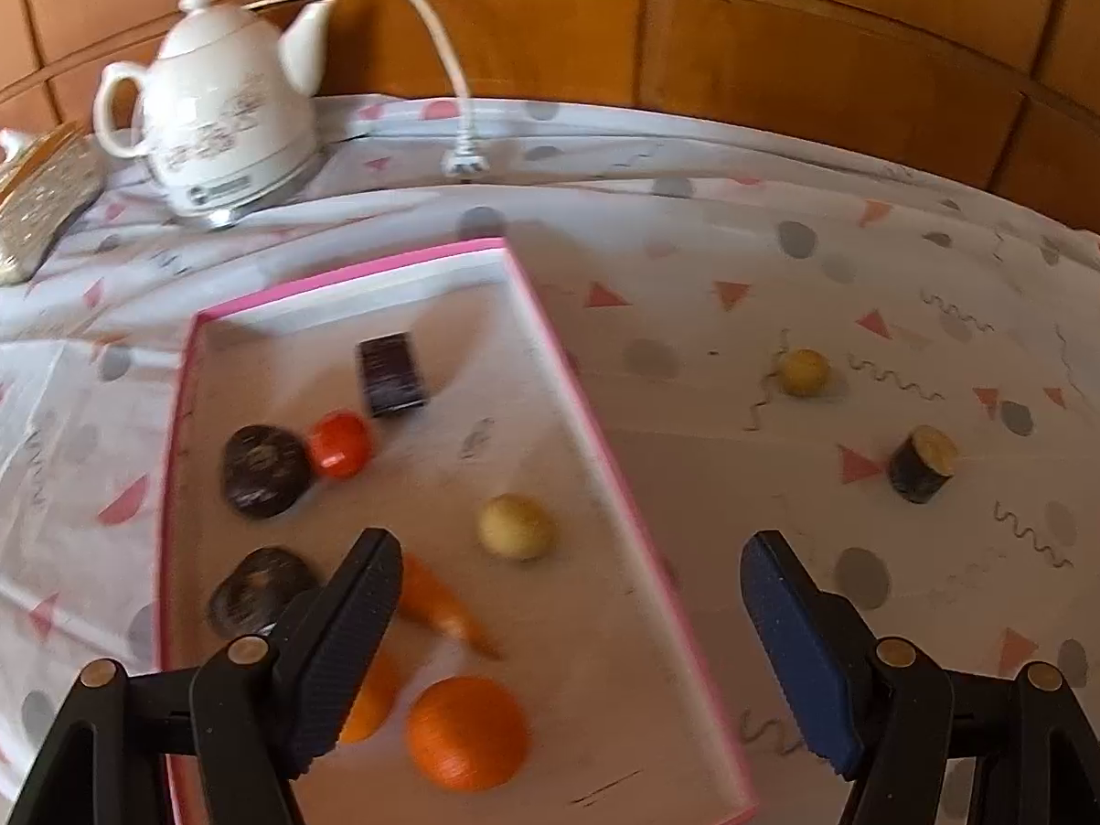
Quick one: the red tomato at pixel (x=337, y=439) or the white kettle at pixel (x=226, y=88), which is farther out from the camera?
The farther one is the white kettle.
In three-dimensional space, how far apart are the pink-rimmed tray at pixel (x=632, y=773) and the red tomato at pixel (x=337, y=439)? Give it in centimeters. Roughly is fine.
Roughly 18cm.
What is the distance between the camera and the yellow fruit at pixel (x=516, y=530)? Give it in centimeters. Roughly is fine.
20cm.
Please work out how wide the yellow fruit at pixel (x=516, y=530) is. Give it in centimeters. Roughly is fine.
My estimate is 3cm.
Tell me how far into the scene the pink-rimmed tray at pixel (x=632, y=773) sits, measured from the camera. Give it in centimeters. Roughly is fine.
Somewhere near 16cm.
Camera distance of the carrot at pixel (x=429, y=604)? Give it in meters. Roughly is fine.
That's 0.19m.
